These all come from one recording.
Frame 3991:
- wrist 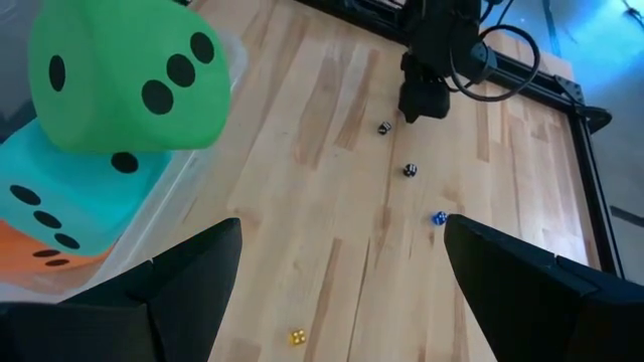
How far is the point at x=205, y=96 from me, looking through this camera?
179 millimetres
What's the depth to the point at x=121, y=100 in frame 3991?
145 millimetres
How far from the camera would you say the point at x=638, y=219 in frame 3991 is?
1924 millimetres
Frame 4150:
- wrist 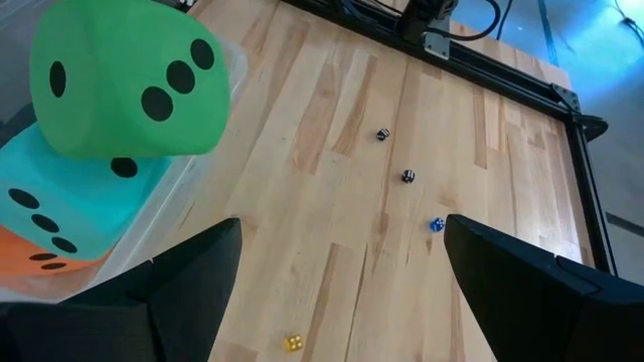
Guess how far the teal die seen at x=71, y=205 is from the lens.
189 millimetres
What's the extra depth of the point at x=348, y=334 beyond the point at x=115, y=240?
143 millimetres
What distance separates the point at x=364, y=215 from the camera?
426 millimetres
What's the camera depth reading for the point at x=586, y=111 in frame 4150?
2394 millimetres
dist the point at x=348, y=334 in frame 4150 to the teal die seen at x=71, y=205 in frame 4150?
282 millimetres
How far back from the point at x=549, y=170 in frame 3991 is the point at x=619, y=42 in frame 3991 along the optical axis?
2435 millimetres
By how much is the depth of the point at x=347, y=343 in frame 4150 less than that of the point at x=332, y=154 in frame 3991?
107 millimetres
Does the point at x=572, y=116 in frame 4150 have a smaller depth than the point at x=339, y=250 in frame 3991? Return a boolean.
false
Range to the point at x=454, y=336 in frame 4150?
380 millimetres
